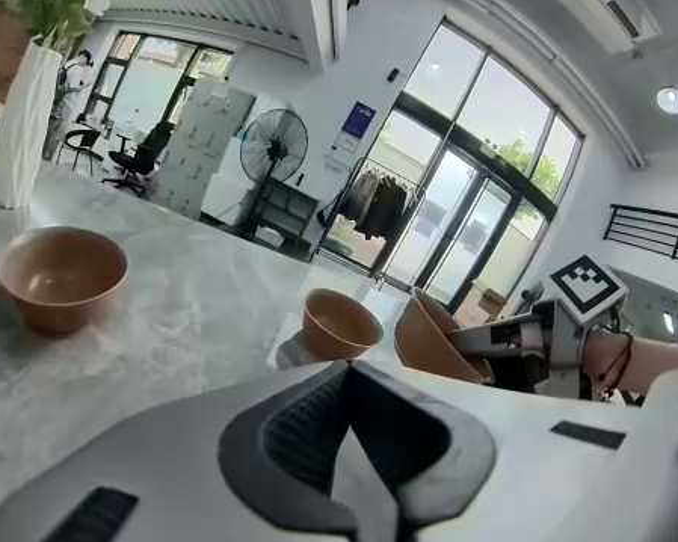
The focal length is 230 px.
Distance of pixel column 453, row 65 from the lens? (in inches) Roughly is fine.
That's 102 in.

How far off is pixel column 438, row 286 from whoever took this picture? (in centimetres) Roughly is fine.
About 383 cm from the camera.

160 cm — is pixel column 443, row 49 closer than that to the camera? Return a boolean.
False

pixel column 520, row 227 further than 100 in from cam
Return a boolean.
True

